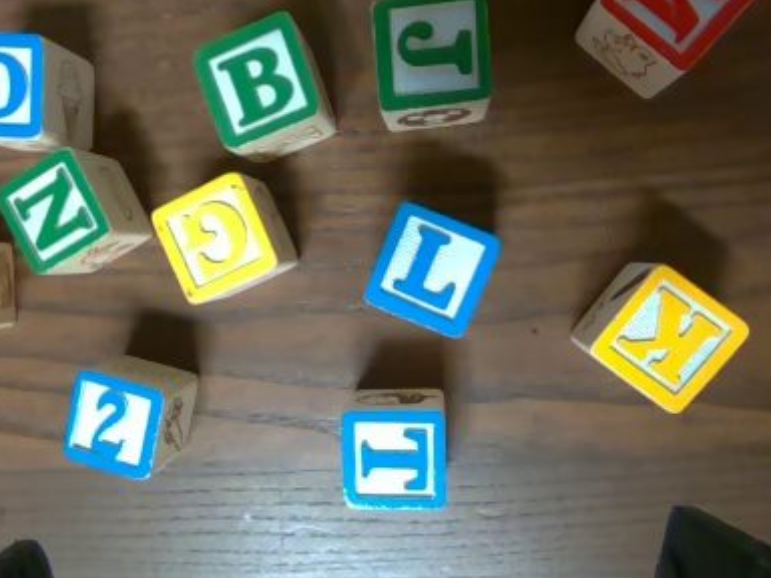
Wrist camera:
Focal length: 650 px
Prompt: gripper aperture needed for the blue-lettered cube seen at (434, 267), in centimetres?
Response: 2.9 centimetres

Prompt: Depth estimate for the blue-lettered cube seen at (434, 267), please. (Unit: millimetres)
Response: 180 millimetres

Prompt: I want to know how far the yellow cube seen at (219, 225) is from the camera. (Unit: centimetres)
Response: 18.8 centimetres

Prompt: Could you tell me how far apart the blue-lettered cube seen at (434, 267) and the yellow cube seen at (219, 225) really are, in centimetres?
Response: 6.3 centimetres

